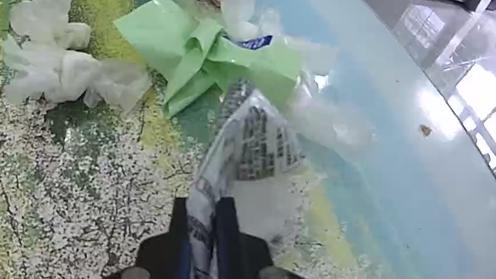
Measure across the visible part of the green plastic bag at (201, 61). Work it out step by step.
Actual size ≈ 5.3 cm
Endpoints: (182, 109), (217, 21)
Size in the image = sqrt((217 - 182)^2 + (109 - 21)^2) = 95 px
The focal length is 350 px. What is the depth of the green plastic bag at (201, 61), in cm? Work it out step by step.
Distance = focal length * actual size / size in the image = 350 * 5.3 / 95 = 19.5 cm
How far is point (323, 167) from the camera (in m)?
0.199
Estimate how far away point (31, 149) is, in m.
0.162
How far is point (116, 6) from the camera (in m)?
0.246
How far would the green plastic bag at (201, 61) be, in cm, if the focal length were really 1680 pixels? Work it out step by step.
Distance = focal length * actual size / size in the image = 1680 * 5.3 / 95 = 93.7 cm
